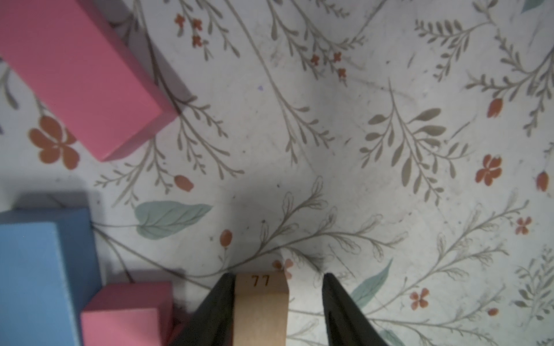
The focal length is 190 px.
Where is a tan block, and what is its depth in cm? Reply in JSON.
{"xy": [260, 305], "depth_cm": 8.4}
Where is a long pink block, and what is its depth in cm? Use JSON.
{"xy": [78, 75], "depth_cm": 6.1}
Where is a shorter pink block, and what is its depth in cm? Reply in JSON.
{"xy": [126, 314], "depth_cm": 7.6}
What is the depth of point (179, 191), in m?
0.086
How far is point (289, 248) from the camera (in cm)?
9.8
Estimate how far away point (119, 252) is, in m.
0.087
